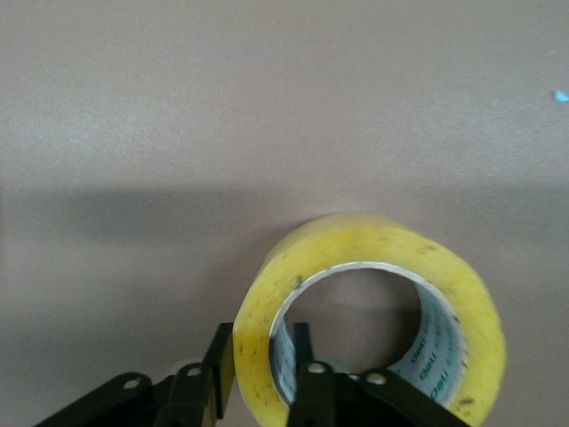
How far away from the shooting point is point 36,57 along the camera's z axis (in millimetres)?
188

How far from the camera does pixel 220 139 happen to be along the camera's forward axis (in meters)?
0.18

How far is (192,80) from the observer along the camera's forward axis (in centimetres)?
18.1

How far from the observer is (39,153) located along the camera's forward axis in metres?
0.19

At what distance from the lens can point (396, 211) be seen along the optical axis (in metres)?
0.18

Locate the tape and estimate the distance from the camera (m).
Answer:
[369, 321], 0.182 m

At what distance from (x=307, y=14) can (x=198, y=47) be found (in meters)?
0.06

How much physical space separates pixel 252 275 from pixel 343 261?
68 millimetres

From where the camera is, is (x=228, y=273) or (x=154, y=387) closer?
(x=154, y=387)

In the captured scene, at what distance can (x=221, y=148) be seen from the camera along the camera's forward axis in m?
0.18

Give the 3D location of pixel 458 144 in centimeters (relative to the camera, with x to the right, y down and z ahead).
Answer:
(8.6, -3.5, 17.1)

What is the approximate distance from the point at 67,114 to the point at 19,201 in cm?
5.8

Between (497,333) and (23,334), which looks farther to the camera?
(23,334)

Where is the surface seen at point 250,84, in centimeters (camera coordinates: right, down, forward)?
(-1.9, -6.7, 17.8)

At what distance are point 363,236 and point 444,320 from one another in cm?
5.6

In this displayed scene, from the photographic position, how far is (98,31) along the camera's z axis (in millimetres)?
183

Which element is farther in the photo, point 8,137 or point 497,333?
point 8,137

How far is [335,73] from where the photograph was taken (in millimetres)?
173
